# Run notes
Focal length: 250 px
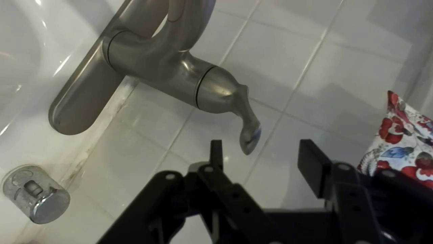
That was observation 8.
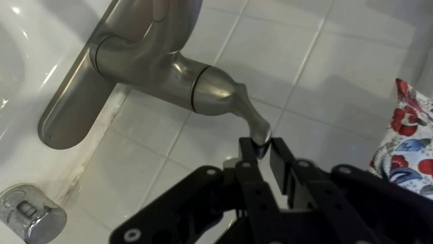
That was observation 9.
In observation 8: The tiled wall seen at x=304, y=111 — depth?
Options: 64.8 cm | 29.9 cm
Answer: 29.9 cm
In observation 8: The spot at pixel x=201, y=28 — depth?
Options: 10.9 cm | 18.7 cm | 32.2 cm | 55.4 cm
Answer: 18.7 cm
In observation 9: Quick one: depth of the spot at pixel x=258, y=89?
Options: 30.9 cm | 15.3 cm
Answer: 30.9 cm
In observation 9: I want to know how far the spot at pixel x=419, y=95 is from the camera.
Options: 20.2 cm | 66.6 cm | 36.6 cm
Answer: 20.2 cm
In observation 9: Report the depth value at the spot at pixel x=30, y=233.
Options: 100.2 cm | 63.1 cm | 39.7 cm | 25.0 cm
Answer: 25.0 cm
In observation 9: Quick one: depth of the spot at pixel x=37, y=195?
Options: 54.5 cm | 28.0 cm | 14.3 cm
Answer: 28.0 cm
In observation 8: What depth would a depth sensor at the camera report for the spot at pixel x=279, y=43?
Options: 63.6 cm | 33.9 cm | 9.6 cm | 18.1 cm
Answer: 33.9 cm
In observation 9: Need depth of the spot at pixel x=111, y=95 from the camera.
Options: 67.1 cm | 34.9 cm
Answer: 34.9 cm
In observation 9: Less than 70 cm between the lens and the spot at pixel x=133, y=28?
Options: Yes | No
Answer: Yes
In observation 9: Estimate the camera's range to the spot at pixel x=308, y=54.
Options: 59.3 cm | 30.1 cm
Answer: 30.1 cm
